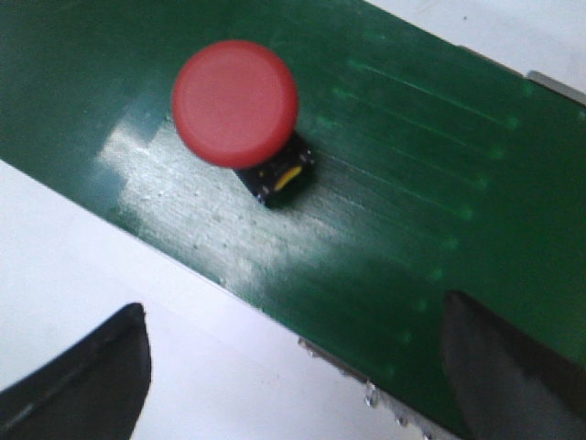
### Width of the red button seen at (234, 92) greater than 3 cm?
yes

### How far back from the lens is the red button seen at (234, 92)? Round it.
Roughly 14 cm.

